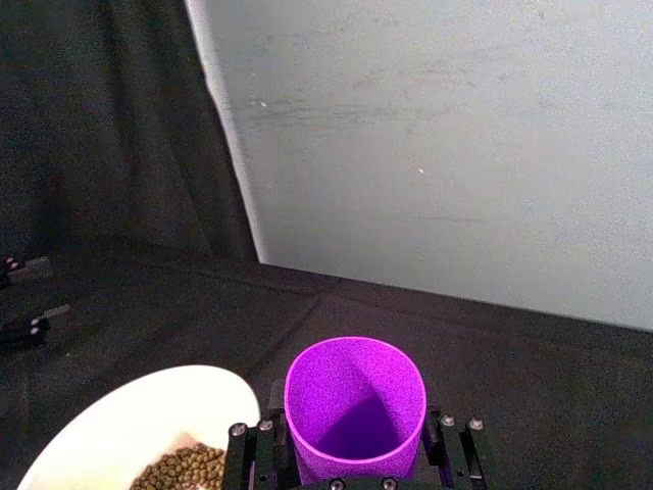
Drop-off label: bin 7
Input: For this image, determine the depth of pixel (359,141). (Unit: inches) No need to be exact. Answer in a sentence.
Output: The camera is 29 inches from pixel (359,141).
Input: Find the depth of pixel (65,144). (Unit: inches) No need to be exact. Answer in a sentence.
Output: That's 29 inches.
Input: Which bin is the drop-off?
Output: Bin 7
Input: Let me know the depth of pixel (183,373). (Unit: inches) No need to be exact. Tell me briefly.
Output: Roughly 11 inches.
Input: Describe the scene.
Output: A black gripper holds a purple cup above a dark cloth-covered surface. To the left is a white dish with small brownish round pieces in it, and parts of another dark device show at the left edge. A grey panel and a black curtain form the background.
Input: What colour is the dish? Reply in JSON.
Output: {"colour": "white"}
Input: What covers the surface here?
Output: The surface is covered with a black cloth.
